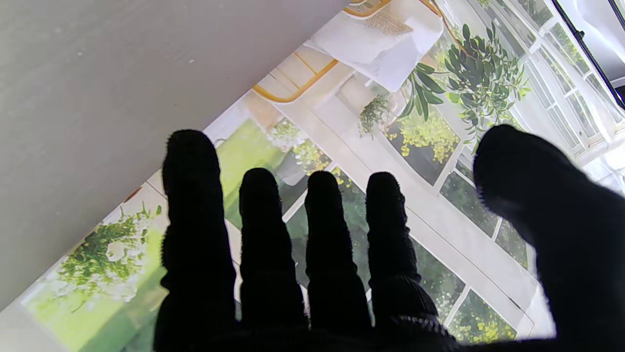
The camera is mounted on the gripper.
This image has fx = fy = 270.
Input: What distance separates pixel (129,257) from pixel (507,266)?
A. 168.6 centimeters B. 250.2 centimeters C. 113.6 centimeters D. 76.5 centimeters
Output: D
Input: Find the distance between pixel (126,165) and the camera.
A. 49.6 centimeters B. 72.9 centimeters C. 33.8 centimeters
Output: C
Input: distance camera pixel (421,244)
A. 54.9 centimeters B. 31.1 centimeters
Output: A
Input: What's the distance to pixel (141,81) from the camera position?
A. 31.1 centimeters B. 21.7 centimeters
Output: B
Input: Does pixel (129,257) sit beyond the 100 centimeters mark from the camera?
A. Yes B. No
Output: B
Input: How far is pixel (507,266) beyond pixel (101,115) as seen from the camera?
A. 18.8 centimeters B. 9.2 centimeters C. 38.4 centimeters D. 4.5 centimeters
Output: C
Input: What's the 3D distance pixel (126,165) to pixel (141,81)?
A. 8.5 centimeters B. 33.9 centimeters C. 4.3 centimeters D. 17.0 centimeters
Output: D
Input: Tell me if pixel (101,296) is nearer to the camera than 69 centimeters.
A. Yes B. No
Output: A
